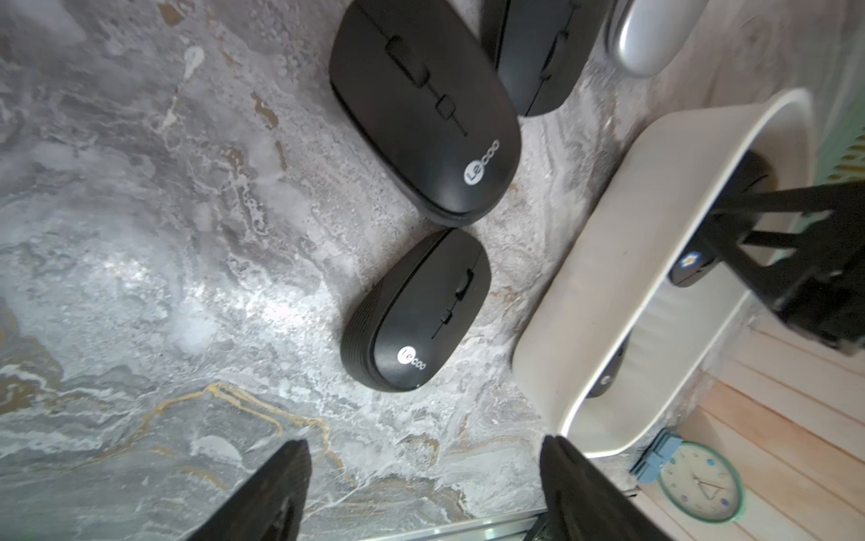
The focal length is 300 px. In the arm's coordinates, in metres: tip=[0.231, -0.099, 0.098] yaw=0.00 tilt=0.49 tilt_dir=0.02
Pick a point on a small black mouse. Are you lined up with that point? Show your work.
Small black mouse: pixel (410, 322)
Spot straight below the gripper: (362, 334)
Error right in the picture ≈ 0.022 m
Error up in the picture ≈ 0.003 m
Picture right, in the arm's axes = (cos(yaw), sin(yaw)) = (cos(0.00), sin(0.00)) = (1.000, 0.000)
Picture up, in the arm's axes = (-sin(yaw), cos(yaw)) = (0.000, 1.000)
Move = error right × picture right + error up × picture up = 0.022 × (1.000, 0.000) + 0.003 × (0.000, 1.000) = (0.022, 0.003) m
Goal = tip + move = (0.231, -0.099) + (0.022, 0.003) = (0.253, -0.096) m
Length of the move = √(0.022² + 0.003²) = 0.022 m
Lined up (within 0.02 m)? 0.022 ≥ 0.02, so no
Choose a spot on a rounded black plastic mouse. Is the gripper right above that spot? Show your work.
Rounded black plastic mouse: pixel (548, 34)
Spot straight below the gripper: (362, 334)
Error right in the picture ≈ 0.090 m
Error up in the picture ≈ 0.116 m
Picture right, in the arm's axes = (cos(yaw), sin(yaw)) = (cos(0.00), sin(0.00)) = (1.000, 0.000)
Picture up, in the arm's axes = (-sin(yaw), cos(yaw)) = (0.000, 1.000)
Move = error right × picture right + error up × picture up = 0.090 × (1.000, 0.000) + 0.116 × (0.000, 1.000) = (0.090, 0.116) m
Goal = tip + move = (0.231, -0.099) + (0.090, 0.116) = (0.321, 0.017) m
Length of the move = √(0.090² + 0.116²) = 0.147 m
Lined up (within 0.02 m)? 0.147 ≥ 0.02, so no
